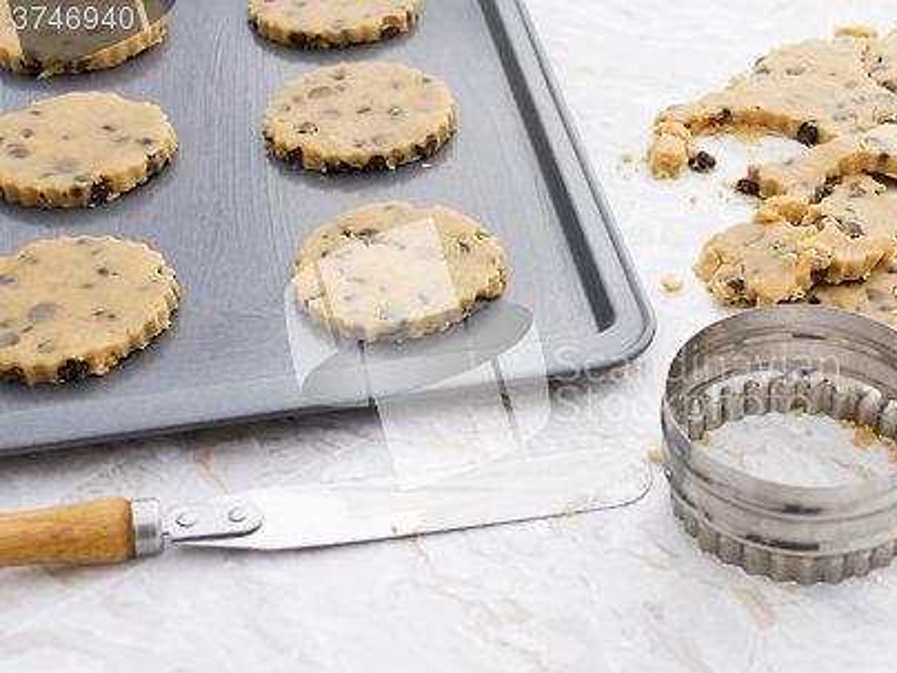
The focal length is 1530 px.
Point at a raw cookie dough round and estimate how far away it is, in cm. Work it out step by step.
Location: (396, 272)
Endpoints: (294, 283), (502, 258)
Apparent size = √((502 - 294)² + (283 - 258)²) = 209 px
True size ≈ 6.4 cm
Distance from the camera = focal length × true size / apparent size = 1530 × 6.4 / 209 = 46.9 cm
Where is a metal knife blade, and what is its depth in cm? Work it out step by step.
Location: (411, 507)
Endpoints: (163, 529), (647, 476)
Apparent size = √((647 - 163)² + (529 - 476)²) = 487 px
True size ≈ 12.8 cm
Distance from the camera = focal length × true size / apparent size = 1530 × 12.8 / 487 = 40.2 cm
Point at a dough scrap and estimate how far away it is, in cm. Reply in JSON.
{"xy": [855, 158], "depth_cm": 51.1}
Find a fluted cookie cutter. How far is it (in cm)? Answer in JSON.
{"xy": [811, 385], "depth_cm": 42.4}
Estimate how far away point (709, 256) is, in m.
0.486
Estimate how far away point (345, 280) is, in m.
0.462
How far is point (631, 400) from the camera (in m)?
0.438
